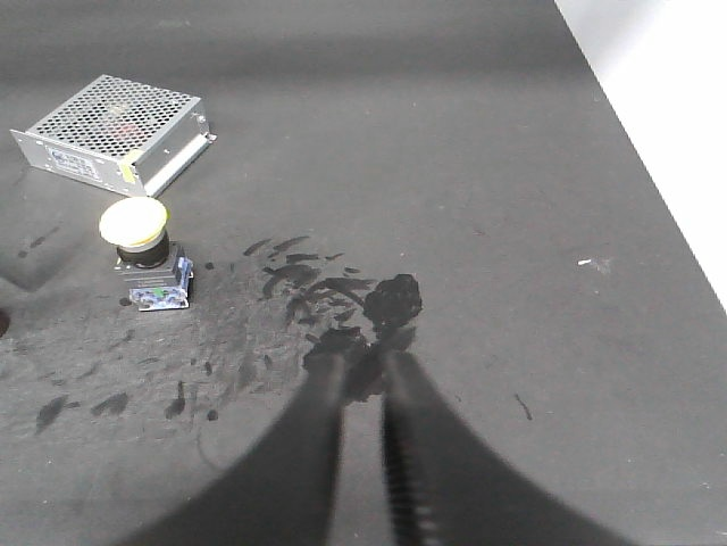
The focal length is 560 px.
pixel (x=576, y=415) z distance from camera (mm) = 329
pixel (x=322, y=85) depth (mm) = 577
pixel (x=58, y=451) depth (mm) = 322
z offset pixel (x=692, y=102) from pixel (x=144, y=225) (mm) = 72
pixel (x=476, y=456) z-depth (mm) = 316
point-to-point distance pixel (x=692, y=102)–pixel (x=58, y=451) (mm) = 476
